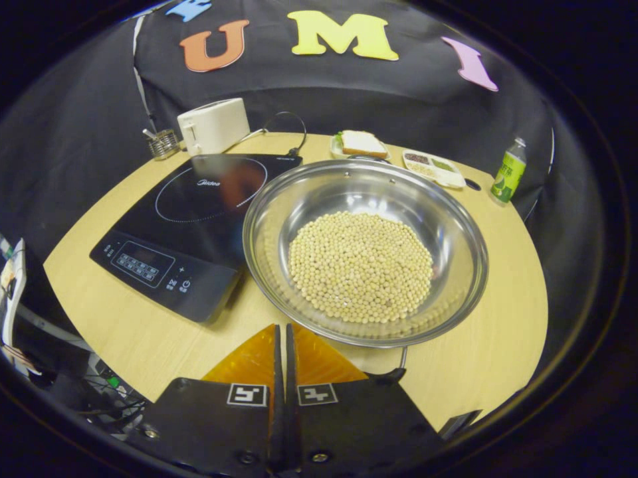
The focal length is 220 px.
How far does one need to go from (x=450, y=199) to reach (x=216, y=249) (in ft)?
1.072

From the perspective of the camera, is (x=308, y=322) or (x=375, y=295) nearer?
(x=308, y=322)

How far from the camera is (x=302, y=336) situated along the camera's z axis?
122mm

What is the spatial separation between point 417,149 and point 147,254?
33.08 inches

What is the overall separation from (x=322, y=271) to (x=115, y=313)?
0.298m

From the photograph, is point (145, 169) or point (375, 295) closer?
point (375, 295)

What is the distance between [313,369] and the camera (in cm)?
8.6

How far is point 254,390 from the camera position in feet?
0.195

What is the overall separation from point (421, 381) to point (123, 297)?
40.4 centimetres

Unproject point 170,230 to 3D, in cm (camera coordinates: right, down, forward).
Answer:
(-19.2, -1.5, 23.0)

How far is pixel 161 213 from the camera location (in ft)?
0.828

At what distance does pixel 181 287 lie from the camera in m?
0.178

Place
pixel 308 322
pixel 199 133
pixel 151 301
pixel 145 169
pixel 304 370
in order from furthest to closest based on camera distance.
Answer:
pixel 145 169 → pixel 199 133 → pixel 151 301 → pixel 308 322 → pixel 304 370

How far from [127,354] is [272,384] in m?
0.241

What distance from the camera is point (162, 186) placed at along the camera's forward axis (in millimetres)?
306

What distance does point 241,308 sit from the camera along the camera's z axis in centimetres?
21.9

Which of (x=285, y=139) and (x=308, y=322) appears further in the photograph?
(x=285, y=139)

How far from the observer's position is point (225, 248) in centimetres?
22.0

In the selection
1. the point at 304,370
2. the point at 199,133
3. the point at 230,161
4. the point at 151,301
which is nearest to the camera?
the point at 304,370

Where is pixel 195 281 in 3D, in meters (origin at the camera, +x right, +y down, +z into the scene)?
(-0.123, 0.049, 0.185)

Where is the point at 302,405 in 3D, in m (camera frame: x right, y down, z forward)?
(-0.002, 0.068, 0.054)

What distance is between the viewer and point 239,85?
54.7 cm

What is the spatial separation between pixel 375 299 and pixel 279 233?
147 mm
